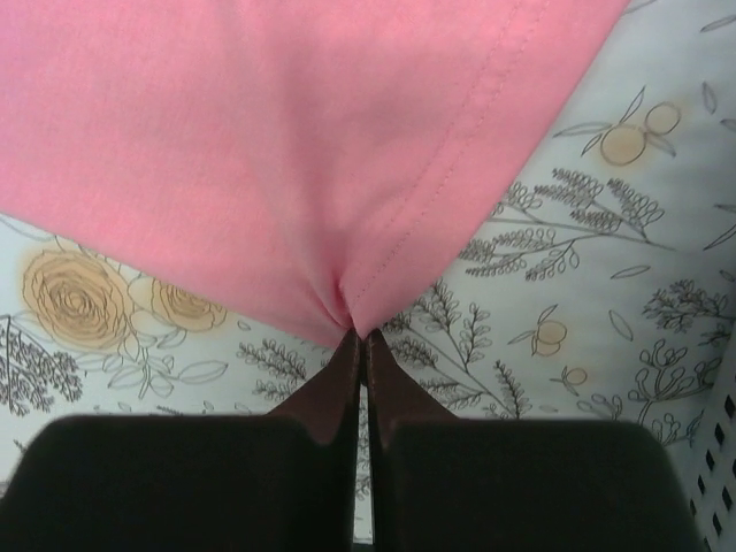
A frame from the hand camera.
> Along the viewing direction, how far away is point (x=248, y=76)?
12.0 centimetres
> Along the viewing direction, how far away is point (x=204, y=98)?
12.4 centimetres
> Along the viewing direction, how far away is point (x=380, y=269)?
13.8 centimetres
